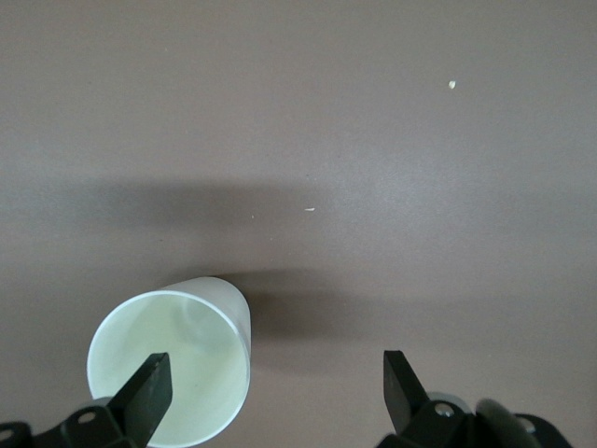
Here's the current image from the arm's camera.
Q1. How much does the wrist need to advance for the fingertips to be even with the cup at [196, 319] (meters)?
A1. 0.084 meters.

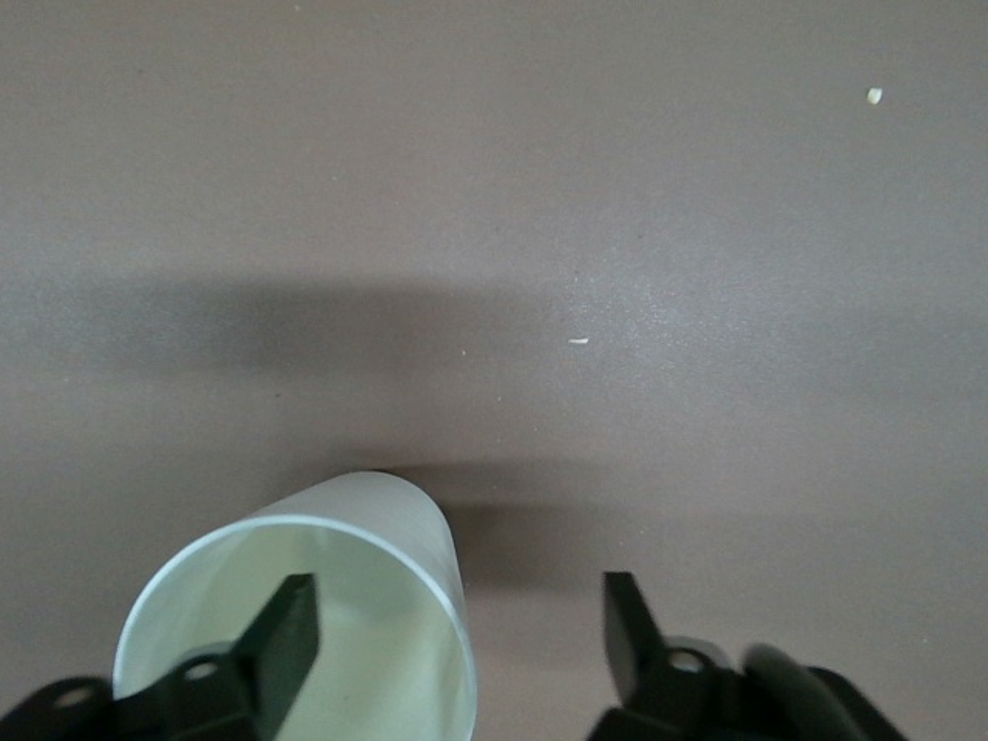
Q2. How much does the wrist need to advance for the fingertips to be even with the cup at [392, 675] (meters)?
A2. 0.012 meters.

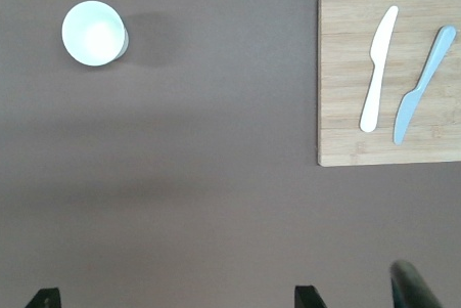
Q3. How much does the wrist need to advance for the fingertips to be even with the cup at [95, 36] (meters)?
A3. 0.360 meters.

